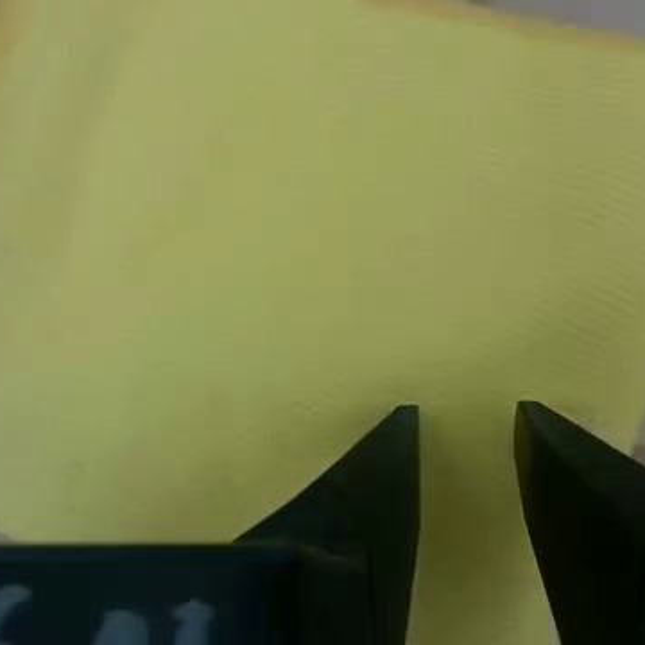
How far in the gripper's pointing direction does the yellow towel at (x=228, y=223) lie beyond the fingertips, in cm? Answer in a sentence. The yellow towel at (x=228, y=223) lies ahead of the gripper tips, along the gripper axis, by 3.5 centimeters.
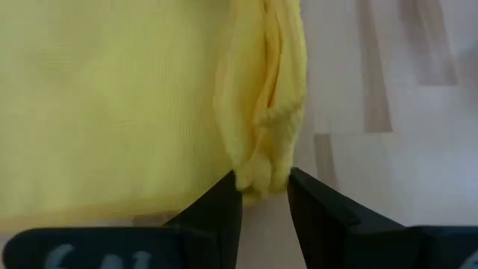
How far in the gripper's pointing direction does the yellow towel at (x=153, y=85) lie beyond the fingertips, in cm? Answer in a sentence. The yellow towel at (x=153, y=85) lies ahead of the gripper tips, along the gripper axis, by 3.0 centimeters.
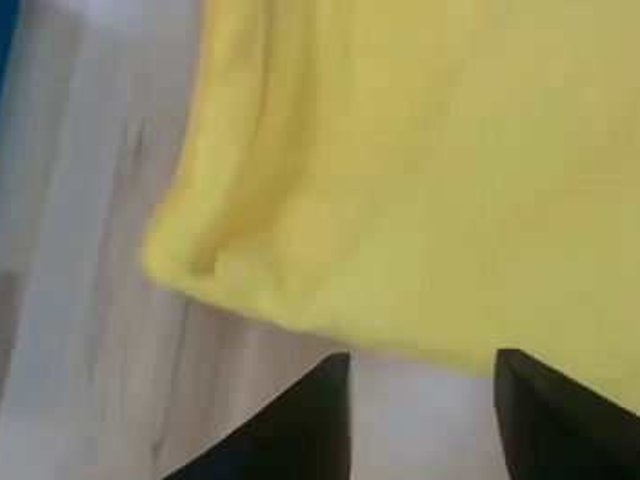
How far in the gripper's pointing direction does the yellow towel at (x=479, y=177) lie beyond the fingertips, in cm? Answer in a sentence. The yellow towel at (x=479, y=177) lies ahead of the gripper tips, along the gripper axis, by 9.5 centimeters.
